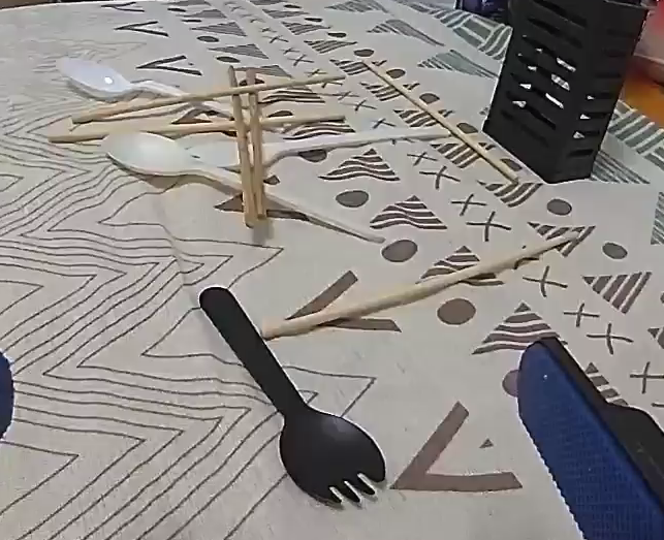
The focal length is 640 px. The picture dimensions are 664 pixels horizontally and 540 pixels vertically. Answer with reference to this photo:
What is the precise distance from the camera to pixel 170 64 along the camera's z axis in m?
0.43

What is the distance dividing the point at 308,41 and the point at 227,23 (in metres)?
0.08

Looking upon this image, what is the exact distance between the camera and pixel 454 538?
7.59 inches

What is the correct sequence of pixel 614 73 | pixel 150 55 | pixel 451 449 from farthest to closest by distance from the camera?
pixel 150 55 > pixel 614 73 > pixel 451 449

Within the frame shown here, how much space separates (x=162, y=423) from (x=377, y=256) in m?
0.14

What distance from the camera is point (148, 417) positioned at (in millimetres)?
209

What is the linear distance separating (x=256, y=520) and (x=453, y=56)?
1.552 ft

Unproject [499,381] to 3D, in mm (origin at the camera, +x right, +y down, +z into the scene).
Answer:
(68, 46, 250)

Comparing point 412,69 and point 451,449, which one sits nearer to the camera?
point 451,449

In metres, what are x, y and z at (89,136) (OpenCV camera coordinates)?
(-0.136, -0.073, 0.332)

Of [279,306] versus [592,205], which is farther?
[592,205]

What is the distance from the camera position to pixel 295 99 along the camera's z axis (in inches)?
16.53

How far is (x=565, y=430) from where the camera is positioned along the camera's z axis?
0.10 meters

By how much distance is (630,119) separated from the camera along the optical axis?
0.48 metres

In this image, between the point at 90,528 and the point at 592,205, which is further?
the point at 592,205

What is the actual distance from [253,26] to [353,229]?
0.31 m

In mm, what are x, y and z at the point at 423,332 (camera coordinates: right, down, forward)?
(39, 27, 268)

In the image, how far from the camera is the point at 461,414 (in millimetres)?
234

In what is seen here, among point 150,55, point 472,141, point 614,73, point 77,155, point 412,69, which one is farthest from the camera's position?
point 412,69

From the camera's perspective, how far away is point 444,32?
613 millimetres

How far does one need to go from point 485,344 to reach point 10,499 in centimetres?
19.3

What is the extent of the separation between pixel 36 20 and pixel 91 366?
400 millimetres

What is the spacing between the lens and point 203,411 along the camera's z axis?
216 millimetres
